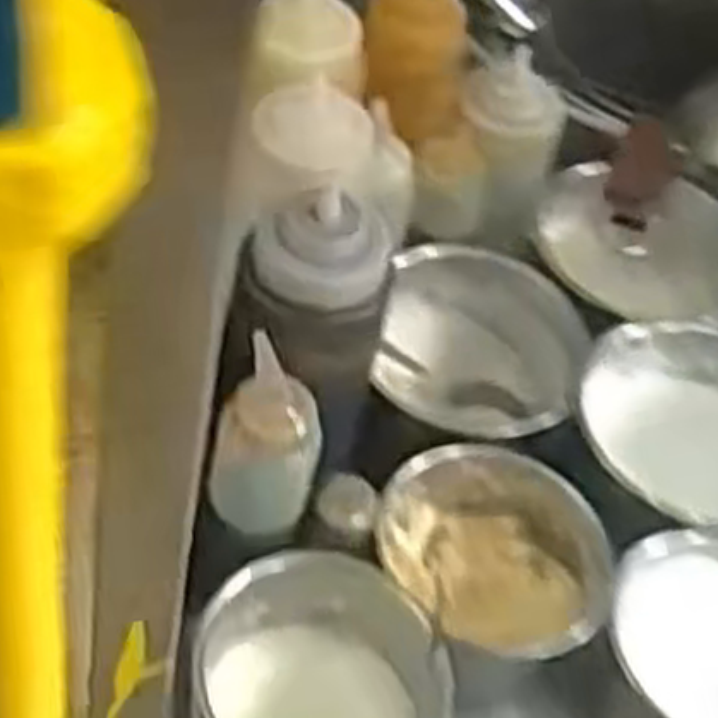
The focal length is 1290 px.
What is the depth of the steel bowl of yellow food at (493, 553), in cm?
69.8
